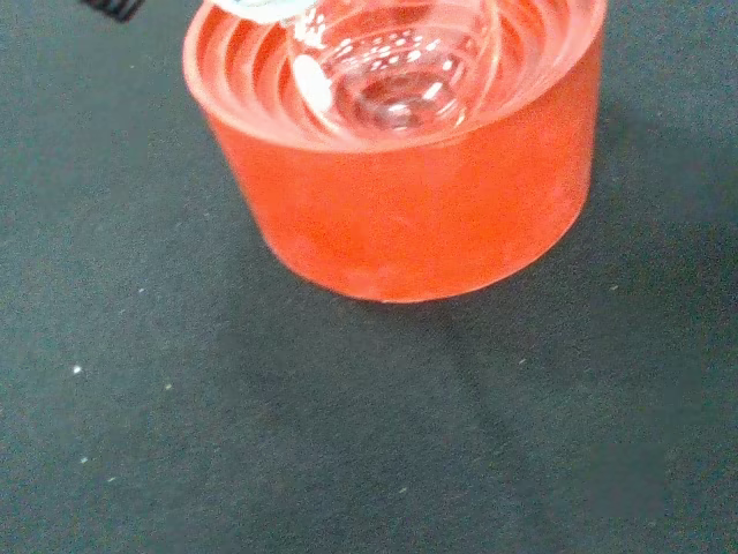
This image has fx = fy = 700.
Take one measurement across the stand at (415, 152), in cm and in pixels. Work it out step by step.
Actual span: about 8.6 cm
Edges: (225, 153), (592, 152)
Apparent span = sqrt((592 - 225)^2 + (153 - 152)^2) = 367 px
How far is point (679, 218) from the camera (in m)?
0.171
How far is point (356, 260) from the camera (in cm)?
16.1
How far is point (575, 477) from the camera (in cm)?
13.7
